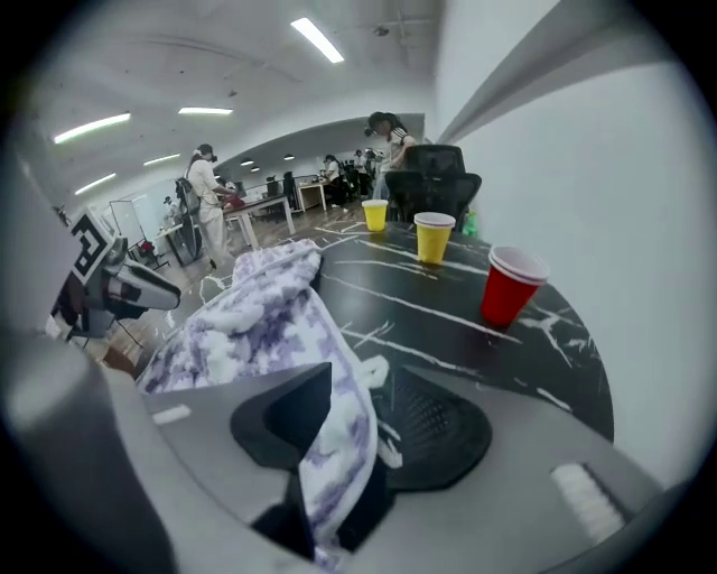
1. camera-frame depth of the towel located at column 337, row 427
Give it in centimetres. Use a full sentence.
The estimated depth of the towel located at column 337, row 427 from the camera is 11.0cm.
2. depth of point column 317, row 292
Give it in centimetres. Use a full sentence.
The estimated depth of point column 317, row 292 from the camera is 26.8cm.
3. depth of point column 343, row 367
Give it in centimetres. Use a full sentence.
The estimated depth of point column 343, row 367 from the camera is 15.3cm.
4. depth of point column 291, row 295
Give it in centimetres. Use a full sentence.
The estimated depth of point column 291, row 295 from the camera is 22.7cm.
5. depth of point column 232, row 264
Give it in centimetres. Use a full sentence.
The estimated depth of point column 232, row 264 from the camera is 39.7cm.
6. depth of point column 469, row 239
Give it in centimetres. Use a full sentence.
The estimated depth of point column 469, row 239 from the camera is 41.5cm.
